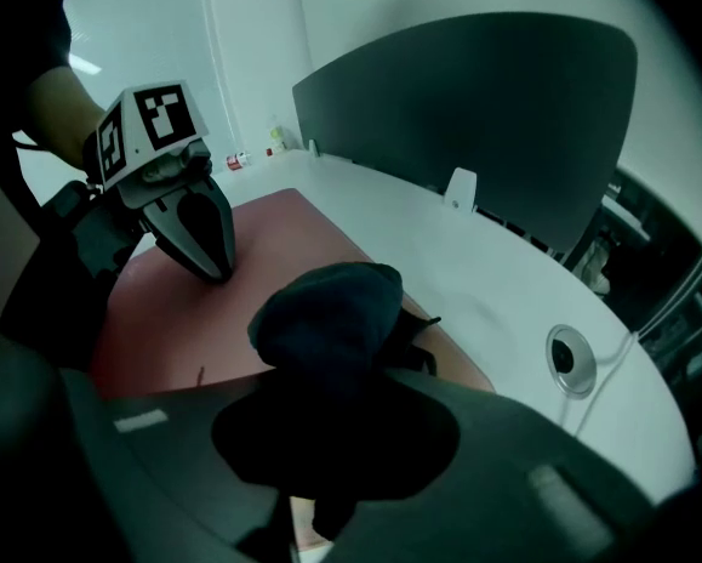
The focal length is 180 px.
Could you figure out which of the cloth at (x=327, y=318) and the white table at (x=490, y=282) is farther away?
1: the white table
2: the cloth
1: the white table
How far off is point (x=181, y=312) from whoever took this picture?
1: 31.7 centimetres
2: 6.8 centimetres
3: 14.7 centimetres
3: 14.7 centimetres
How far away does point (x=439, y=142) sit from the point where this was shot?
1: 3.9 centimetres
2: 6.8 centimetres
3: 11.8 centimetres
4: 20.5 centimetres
4: 20.5 centimetres
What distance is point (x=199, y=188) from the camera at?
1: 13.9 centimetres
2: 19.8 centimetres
1: 13.9 centimetres
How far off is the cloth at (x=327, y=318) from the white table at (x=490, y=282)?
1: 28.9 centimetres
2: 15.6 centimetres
2: 15.6 centimetres
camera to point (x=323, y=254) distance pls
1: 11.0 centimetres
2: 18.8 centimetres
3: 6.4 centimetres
2: 18.8 centimetres
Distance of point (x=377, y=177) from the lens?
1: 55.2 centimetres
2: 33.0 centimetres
2: 33.0 centimetres
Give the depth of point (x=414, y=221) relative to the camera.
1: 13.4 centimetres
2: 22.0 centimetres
2: 22.0 centimetres
